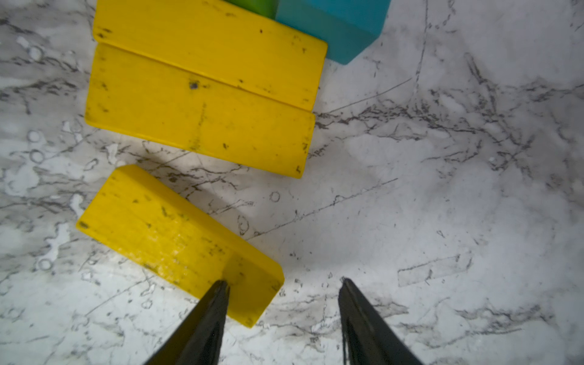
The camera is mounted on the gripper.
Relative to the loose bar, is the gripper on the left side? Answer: no
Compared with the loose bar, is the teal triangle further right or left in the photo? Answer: right
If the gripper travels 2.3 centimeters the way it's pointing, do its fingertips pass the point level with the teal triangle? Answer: no
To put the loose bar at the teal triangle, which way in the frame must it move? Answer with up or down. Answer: up
